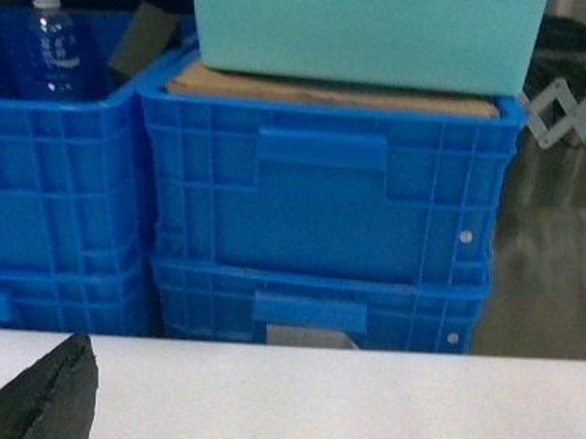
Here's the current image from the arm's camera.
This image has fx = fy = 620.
Q: Can you measure the surface at (x=13, y=28) to the surface at (x=59, y=282), in inches? No need to be exact.
A: 19 inches.
Q: Can you measure the white tabletop located at (x=488, y=428) to the surface at (x=253, y=291), in inches? No need to be exact.
A: 9 inches.
Q: Can you measure the surface at (x=2, y=422) to the surface at (x=249, y=402), in inches? No need to be exact.
A: 17 inches.
Q: The white tabletop located at (x=488, y=428) — depth, in inches? No need to be exact.
A: 18 inches.
